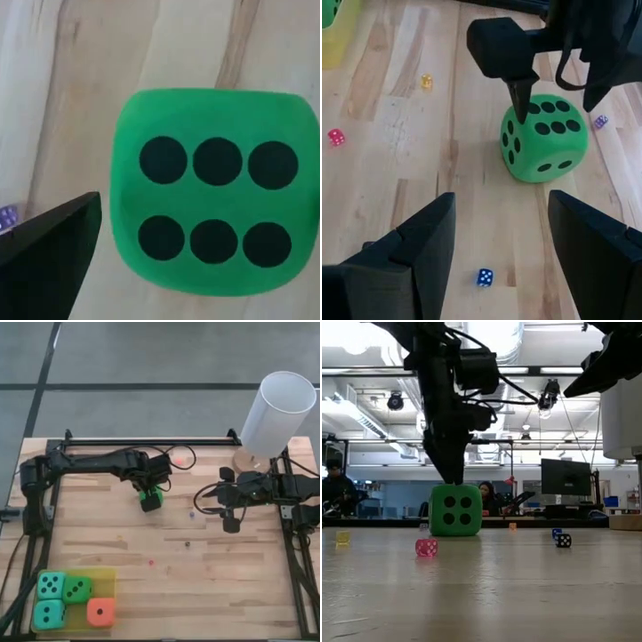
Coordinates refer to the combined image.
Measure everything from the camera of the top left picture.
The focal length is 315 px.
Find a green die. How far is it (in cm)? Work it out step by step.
Position in the image: (214, 200)
Edge pixels: (213, 295), (220, 90)
Span in the image = √((220 − 213)² + (295 − 90)²) = 205 px
True span ≈ 7.5 cm
Distance from the camera = focal length × true span ÷ span in the image = 315 × 7.5 ÷ 205 = 11.5 cm
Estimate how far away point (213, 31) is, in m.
0.180
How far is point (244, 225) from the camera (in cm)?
11.0
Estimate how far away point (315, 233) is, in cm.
11.2
